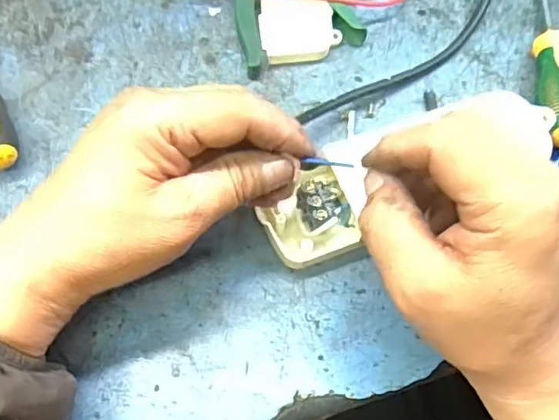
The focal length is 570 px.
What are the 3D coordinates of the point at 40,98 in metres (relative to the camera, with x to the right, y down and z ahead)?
(-0.161, -0.075, 0.384)

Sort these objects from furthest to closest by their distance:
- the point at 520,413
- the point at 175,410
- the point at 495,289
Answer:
the point at 175,410
the point at 520,413
the point at 495,289

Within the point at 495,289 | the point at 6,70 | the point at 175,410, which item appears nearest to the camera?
the point at 495,289

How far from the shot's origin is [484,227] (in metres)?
0.228

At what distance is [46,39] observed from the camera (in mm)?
406

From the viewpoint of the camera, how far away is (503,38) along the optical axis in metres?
0.421

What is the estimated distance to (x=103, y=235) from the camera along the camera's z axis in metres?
0.243

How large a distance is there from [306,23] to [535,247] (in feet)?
0.809

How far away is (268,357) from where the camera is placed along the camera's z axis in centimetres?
32.0

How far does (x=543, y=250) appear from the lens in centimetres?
22.5

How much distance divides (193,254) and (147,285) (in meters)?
0.033

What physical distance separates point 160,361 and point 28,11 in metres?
0.273

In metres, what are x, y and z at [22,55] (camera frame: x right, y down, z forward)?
(-0.179, -0.107, 0.399)

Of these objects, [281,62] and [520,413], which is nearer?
[520,413]

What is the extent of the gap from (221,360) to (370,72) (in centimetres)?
22.1

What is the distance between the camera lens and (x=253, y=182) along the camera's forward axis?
0.275m

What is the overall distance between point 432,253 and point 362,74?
20.1 cm

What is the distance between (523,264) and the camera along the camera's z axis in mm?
226

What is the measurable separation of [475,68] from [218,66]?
0.180 metres

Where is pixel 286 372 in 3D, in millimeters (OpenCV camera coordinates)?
(3, 90, 316)

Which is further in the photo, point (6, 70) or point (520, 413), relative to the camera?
point (6, 70)

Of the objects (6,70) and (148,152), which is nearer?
(148,152)

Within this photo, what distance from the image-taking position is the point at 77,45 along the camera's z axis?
0.406 metres
